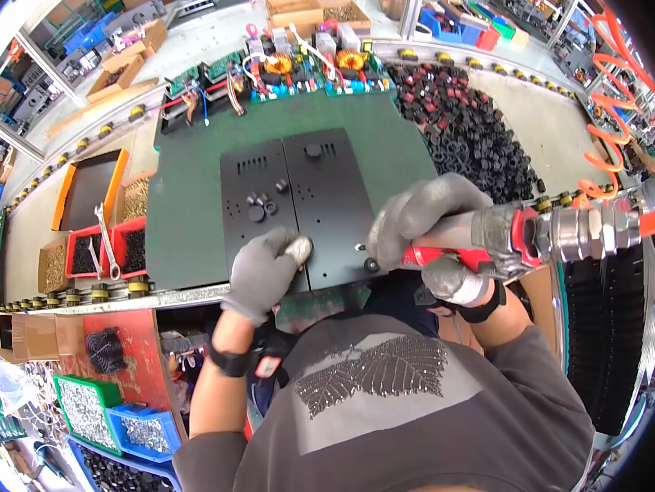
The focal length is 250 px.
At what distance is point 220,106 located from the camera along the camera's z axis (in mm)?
470

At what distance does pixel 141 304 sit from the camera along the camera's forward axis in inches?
14.85

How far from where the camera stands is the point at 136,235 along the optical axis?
1.530ft

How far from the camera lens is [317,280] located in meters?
0.383

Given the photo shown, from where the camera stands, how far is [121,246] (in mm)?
434

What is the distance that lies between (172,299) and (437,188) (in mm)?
442

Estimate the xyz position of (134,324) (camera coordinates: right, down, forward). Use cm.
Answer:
(-38.1, 16.0, 37.3)

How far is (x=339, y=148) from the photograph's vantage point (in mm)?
434

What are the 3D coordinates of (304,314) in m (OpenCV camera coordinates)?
(-0.098, 0.302, 1.072)

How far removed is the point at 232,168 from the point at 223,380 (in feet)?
1.156

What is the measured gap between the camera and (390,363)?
252 millimetres

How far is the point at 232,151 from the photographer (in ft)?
1.417

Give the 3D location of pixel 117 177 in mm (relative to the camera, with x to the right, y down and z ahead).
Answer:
(-577, -193, 496)

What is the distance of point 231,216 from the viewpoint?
0.401 metres

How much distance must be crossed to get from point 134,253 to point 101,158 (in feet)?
1.465

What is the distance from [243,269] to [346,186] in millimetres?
233
